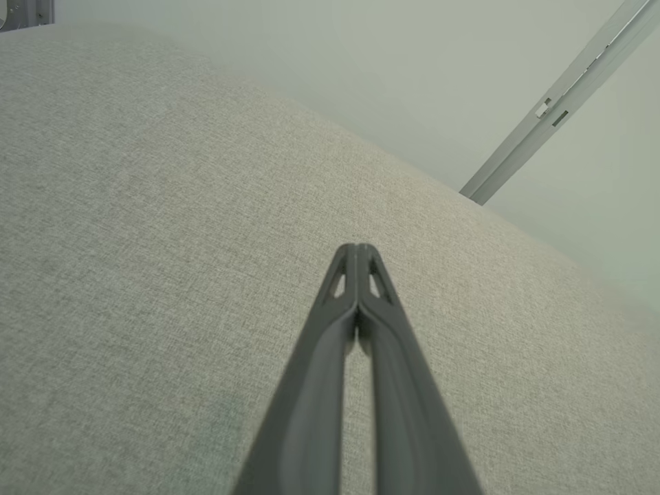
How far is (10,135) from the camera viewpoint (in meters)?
0.199

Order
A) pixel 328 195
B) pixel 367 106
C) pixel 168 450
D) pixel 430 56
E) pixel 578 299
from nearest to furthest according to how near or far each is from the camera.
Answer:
pixel 168 450, pixel 328 195, pixel 578 299, pixel 430 56, pixel 367 106

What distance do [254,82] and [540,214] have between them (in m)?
0.701

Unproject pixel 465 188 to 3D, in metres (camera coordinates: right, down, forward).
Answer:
(0.311, -0.135, 0.752)

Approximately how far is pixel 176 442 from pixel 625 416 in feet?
1.144

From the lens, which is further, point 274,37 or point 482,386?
point 274,37

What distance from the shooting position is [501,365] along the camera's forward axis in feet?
0.801

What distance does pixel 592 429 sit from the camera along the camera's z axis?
0.801 feet

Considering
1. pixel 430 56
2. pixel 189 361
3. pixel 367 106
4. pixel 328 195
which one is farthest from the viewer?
pixel 367 106

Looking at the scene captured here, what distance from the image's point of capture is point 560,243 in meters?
0.792

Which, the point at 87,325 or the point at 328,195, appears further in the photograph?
the point at 328,195

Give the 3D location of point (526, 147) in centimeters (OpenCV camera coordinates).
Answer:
(41.4, -21.0, 67.4)

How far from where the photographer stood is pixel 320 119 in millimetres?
407

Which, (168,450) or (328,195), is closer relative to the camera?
(168,450)

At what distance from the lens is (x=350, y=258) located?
0.316ft

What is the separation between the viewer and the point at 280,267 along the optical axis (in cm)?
21.7

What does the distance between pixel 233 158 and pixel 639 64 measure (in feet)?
2.411

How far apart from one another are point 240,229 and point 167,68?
222 mm

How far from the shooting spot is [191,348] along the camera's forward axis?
16.7 centimetres

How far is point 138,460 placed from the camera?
136 mm

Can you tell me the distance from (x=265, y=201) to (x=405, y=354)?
0.662ft

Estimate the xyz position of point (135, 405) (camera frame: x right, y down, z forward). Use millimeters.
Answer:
(-83, 68, 145)

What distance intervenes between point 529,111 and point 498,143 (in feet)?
0.264
